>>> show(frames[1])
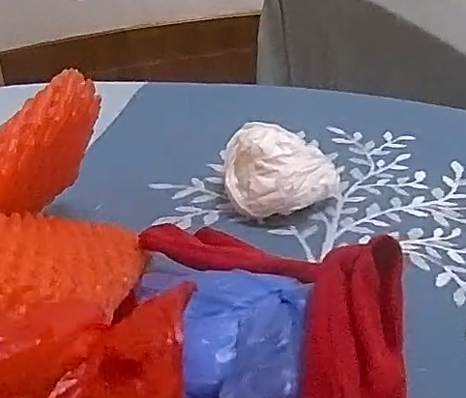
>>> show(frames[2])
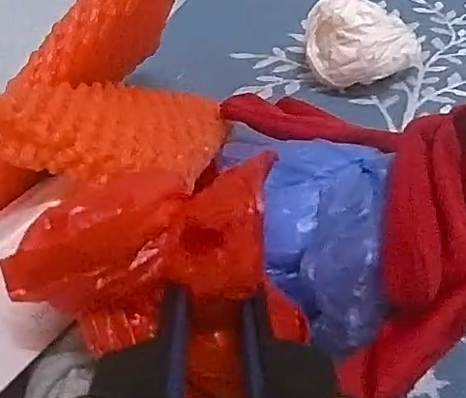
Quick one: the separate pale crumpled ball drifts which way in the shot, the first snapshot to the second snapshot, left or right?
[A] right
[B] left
[A] right
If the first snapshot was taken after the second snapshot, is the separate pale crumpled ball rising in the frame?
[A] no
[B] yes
[A] no
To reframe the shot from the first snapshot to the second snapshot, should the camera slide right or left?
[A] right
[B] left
[B] left
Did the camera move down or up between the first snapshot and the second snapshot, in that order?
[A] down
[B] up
[A] down
